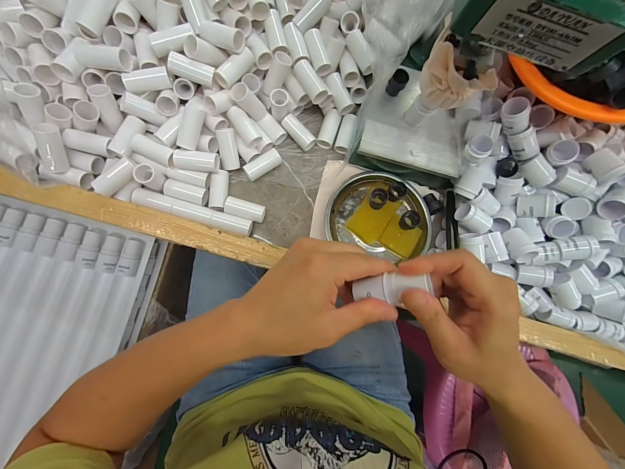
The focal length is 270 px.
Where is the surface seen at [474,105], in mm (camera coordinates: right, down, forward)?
(187, -150, 317)

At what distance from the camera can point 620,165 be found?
0.950 feet

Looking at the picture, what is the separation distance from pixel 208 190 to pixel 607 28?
0.339m

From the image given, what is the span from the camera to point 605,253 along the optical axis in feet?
1.077

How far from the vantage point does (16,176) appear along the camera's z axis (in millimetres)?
290

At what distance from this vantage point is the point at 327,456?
0.243m

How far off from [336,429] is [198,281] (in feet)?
1.090

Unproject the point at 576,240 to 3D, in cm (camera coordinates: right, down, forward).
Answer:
(29.7, 0.7, 30.8)

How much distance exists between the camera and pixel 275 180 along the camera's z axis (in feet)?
1.145

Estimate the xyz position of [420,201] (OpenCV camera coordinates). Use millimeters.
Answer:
(138, -42, 351)

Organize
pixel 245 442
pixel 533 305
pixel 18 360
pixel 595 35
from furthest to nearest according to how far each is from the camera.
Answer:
pixel 18 360
pixel 533 305
pixel 245 442
pixel 595 35

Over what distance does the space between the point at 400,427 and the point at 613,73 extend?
0.461m

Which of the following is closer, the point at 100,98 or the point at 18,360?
the point at 100,98

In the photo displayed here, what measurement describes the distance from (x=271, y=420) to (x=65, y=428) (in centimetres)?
16.8

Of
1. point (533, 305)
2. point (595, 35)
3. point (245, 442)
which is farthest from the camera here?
point (533, 305)

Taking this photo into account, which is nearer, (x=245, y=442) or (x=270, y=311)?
(x=270, y=311)

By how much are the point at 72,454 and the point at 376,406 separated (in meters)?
0.337

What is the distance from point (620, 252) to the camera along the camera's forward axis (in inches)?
12.86

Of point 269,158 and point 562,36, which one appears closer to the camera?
point 562,36

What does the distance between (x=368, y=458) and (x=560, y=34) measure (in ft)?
1.113

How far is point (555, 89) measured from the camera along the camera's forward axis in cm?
26.6

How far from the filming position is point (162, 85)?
30.8 cm

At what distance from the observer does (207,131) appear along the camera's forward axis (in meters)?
0.319
